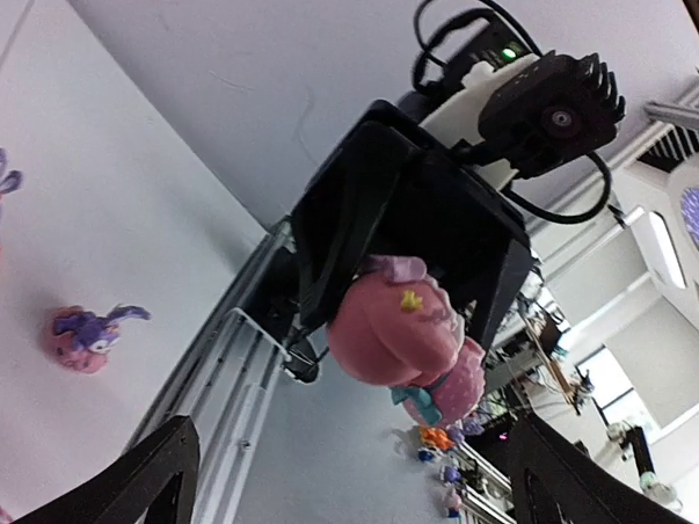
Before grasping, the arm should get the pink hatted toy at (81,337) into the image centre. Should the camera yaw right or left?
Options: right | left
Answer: left
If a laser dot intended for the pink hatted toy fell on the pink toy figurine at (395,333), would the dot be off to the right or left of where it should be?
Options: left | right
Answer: right
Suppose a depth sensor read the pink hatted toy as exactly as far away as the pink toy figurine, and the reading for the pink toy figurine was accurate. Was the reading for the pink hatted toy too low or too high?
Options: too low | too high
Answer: too low
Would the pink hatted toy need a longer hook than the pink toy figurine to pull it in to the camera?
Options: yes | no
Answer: yes
